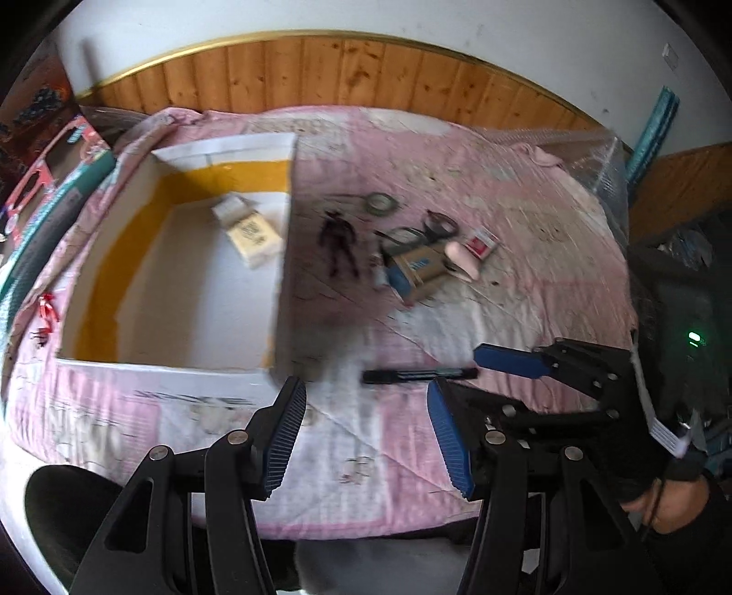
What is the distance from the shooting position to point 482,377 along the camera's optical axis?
0.32 metres

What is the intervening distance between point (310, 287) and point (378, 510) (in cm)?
26.6

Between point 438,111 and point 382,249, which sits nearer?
point 382,249

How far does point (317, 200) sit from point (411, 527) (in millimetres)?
460

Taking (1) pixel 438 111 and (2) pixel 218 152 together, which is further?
(1) pixel 438 111

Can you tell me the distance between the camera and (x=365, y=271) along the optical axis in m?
0.36

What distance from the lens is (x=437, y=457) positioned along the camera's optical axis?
265 millimetres

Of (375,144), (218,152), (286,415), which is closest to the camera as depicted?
(286,415)

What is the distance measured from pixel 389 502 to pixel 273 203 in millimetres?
426

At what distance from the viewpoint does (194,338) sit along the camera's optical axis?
287 mm

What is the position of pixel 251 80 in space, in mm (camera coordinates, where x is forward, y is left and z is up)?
(474, 280, 559)

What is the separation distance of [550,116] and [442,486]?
0.94m

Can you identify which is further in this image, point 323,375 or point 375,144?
point 375,144

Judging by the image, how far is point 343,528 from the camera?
0.22 m

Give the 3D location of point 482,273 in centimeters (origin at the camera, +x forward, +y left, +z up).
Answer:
(39.4, -17.4, 5.3)

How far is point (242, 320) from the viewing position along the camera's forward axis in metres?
0.31

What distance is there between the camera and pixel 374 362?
30.8 centimetres

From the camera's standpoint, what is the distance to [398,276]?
0.33m

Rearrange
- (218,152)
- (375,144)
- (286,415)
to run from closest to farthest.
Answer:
(286,415) → (218,152) → (375,144)

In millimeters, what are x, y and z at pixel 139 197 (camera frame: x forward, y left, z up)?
(266, 306, 151)

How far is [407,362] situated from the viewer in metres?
0.31

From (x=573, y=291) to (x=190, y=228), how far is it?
0.66 m

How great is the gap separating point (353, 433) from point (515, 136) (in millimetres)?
857
